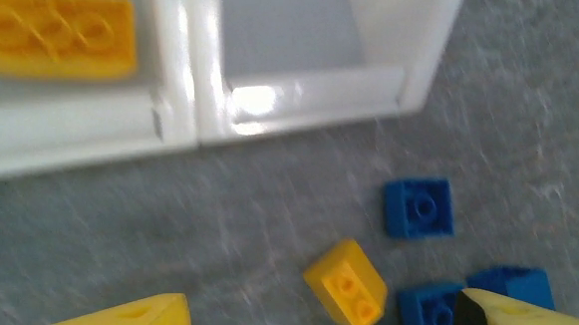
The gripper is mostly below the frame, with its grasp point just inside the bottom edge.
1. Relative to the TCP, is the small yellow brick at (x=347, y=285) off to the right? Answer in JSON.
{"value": true}
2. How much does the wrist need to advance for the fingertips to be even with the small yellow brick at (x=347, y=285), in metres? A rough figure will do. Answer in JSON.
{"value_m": 0.07}
